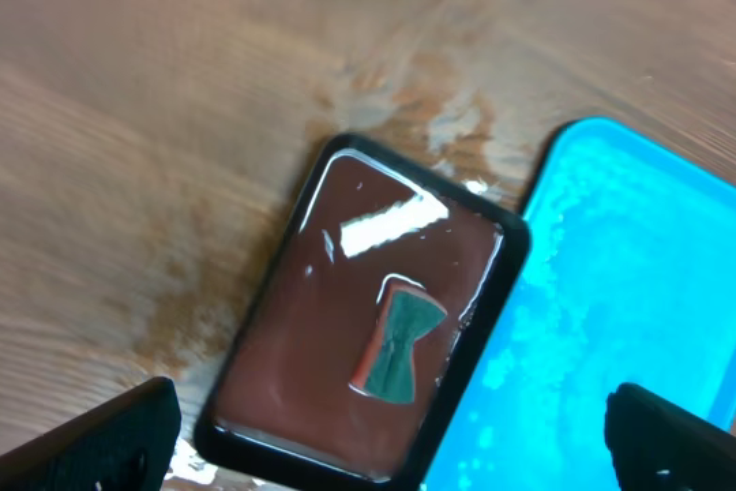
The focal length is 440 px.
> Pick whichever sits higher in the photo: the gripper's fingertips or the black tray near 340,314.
the black tray near 340,314
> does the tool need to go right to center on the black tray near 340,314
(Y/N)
N
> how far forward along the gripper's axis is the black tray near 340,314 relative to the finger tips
~0.238 m
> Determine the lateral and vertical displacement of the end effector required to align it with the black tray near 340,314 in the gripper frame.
0.046 m left, 0.142 m down
